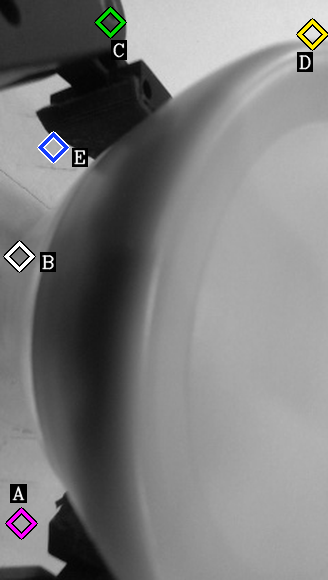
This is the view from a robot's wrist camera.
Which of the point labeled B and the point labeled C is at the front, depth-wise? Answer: point labeled C
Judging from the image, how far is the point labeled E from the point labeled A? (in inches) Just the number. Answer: 7.1
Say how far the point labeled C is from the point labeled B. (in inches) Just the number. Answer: 3.4
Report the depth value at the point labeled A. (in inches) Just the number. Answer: 5.5
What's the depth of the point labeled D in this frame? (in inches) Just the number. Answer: 9.4
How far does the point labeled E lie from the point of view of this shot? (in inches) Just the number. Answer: 5.6
